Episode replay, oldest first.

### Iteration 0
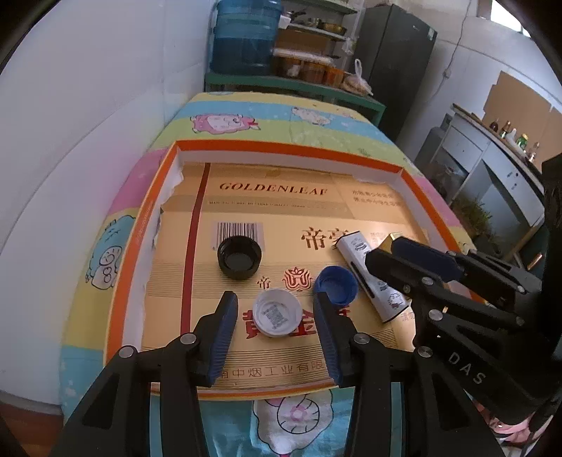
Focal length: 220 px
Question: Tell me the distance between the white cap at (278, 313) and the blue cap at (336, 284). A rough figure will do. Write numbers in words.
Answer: Two inches.

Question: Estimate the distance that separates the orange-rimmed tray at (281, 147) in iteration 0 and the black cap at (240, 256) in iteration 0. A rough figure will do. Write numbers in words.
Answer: Six inches.


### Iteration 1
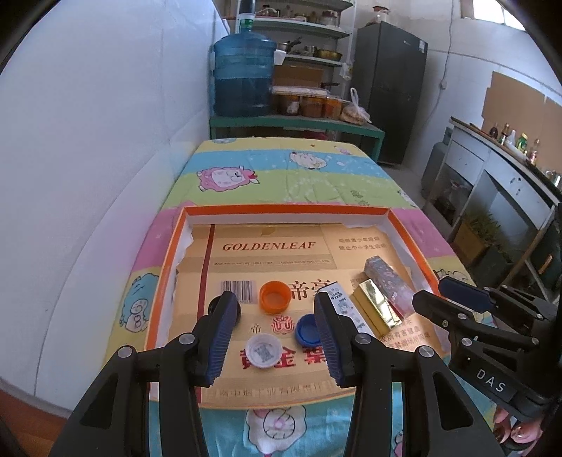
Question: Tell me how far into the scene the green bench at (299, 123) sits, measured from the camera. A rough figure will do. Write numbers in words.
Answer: Thirty-three inches.


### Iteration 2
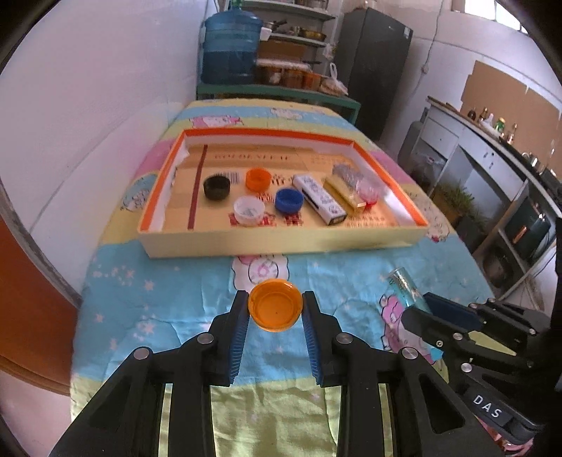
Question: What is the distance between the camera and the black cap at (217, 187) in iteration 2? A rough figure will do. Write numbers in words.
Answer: Nine inches.

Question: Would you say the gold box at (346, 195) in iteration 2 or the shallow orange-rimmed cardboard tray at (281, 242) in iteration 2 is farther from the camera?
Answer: The gold box.

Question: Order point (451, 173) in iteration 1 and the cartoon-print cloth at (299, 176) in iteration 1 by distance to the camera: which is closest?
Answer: The cartoon-print cloth at (299, 176) in iteration 1.

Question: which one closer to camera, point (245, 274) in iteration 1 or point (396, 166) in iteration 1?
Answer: Point (245, 274) in iteration 1.

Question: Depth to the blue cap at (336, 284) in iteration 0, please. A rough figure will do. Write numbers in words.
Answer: Six inches.

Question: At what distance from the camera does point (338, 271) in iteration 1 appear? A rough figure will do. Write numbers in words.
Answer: Ten inches.

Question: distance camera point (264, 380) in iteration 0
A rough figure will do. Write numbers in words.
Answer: Four inches.

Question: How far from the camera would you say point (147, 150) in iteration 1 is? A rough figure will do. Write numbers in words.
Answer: Eleven inches.

